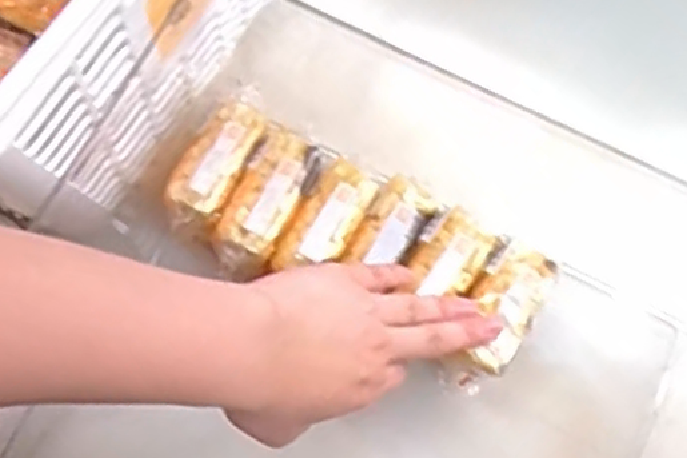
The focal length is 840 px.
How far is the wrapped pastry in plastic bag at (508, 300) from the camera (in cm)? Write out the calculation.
Endpoints: (533, 249), (457, 384)
True size ≈ 8.9 cm
Size in the image = √((533 - 457)² + (384 - 249)²) = 155 px
Depth = focal length · true size / size in the image = 840 · 8.9 / 155 = 48.2 cm
